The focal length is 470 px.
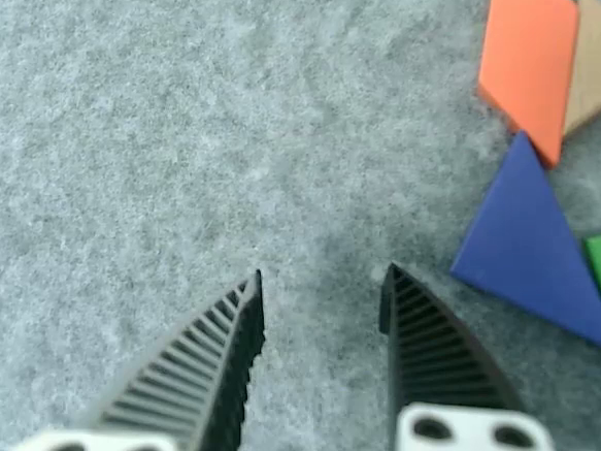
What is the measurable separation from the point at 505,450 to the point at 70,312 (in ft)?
0.525

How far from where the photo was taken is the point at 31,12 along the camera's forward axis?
216 mm

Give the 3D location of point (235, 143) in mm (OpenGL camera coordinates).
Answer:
(-23, 29, -165)

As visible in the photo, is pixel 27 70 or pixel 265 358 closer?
pixel 265 358

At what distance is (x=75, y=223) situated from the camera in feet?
0.613

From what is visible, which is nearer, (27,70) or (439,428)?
(439,428)

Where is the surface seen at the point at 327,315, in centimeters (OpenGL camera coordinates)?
(0.9, -2.9, -15.2)

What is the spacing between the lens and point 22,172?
7.85 inches

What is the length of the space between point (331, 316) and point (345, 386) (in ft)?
0.071

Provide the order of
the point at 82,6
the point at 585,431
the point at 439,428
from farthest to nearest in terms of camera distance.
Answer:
the point at 82,6
the point at 585,431
the point at 439,428

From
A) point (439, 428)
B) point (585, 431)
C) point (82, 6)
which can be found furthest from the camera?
point (82, 6)

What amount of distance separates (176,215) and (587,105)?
0.447 ft

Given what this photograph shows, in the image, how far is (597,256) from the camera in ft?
0.403

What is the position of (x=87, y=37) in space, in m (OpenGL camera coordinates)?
(-0.092, 0.081, -0.201)

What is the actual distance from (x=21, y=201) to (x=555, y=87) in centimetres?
20.3

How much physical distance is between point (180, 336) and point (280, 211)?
6.8 centimetres

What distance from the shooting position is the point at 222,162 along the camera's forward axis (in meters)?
0.167

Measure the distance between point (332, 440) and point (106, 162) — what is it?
0.132 metres

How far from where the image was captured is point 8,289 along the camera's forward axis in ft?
0.628

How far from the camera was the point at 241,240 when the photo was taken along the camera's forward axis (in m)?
0.160

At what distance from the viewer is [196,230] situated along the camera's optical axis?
16.5cm

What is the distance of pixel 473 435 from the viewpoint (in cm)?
7.4

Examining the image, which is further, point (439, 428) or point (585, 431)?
point (585, 431)
